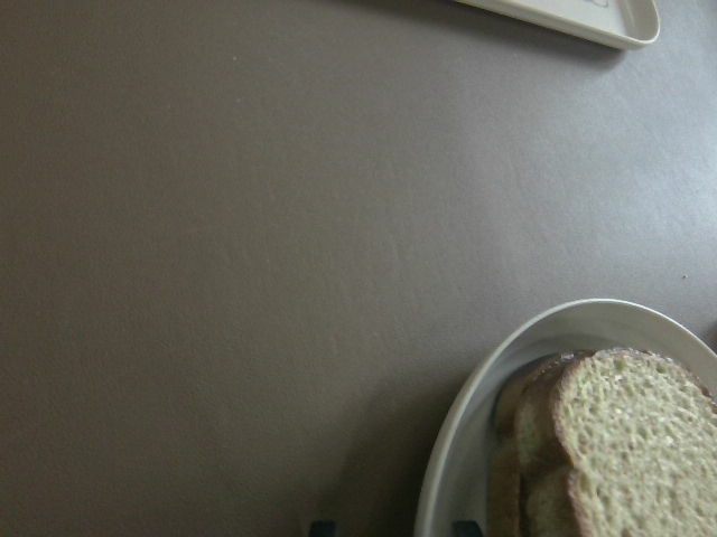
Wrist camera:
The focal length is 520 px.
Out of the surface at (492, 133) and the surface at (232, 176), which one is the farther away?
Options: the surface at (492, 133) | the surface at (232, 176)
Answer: the surface at (492, 133)
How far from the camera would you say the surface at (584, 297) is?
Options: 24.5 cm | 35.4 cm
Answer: 24.5 cm
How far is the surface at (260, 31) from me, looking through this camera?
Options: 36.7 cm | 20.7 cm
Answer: 20.7 cm
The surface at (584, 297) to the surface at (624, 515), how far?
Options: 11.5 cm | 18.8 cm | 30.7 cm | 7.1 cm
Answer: 11.5 cm
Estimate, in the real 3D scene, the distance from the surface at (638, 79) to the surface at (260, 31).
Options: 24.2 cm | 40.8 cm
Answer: 24.2 cm
